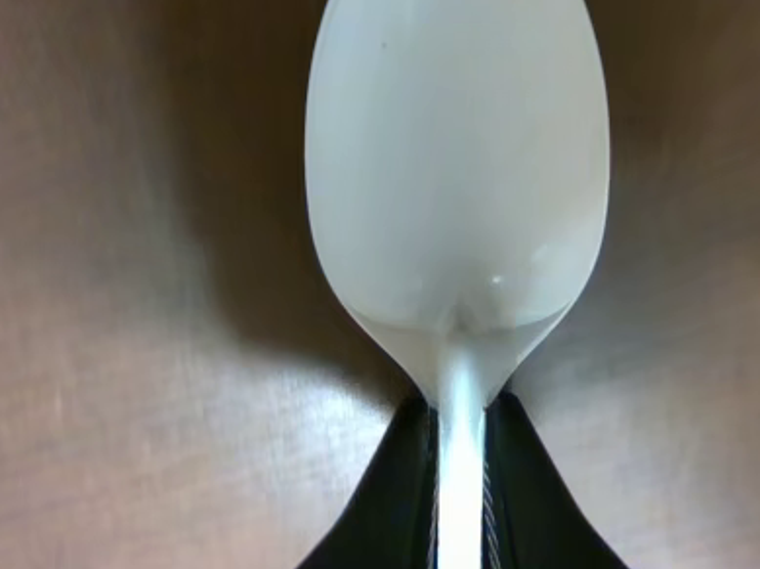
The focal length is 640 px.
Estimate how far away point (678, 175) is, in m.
0.083
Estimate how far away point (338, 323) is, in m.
0.091
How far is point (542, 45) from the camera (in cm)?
7.4
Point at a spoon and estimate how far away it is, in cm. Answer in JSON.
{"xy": [460, 118], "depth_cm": 7.7}
